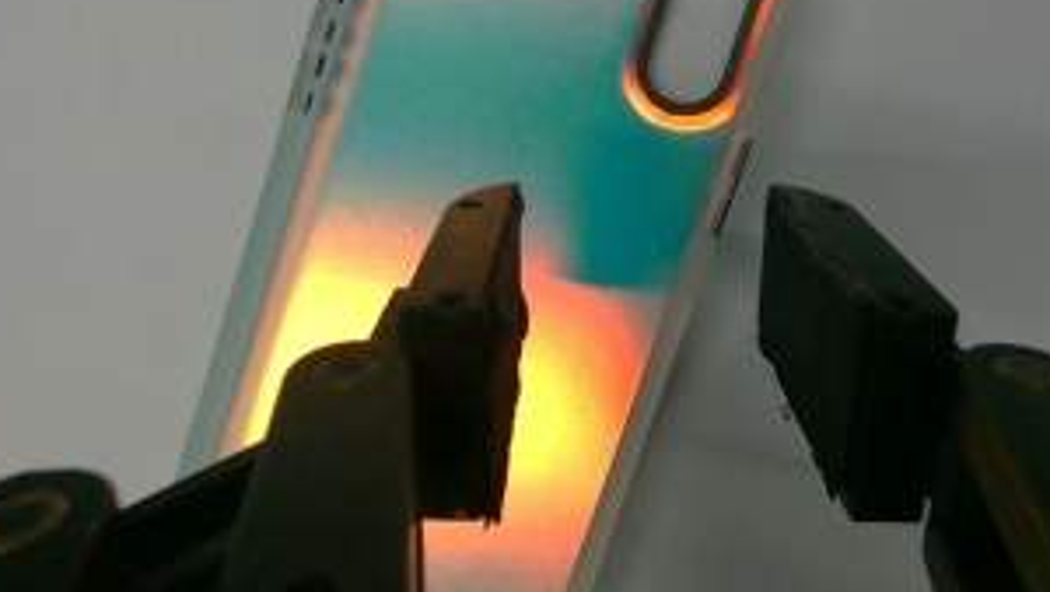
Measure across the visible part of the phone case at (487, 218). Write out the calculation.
Real span ≈ 7.8 cm
Edges: (273, 153), (695, 281)
Span in the image = √((695 - 273)² + (281 - 153)²) = 441 px
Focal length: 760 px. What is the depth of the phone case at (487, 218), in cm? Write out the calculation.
Depth = focal length · real span / span in the image = 760 · 7.8 / 441 = 13.4 cm
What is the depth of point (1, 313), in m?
0.149
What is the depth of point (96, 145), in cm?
14.4
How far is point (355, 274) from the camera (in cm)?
13.6
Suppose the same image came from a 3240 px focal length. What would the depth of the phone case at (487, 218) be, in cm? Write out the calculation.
Depth = focal length · real span / span in the image = 3240 · 7.8 / 441 = 57.3 cm
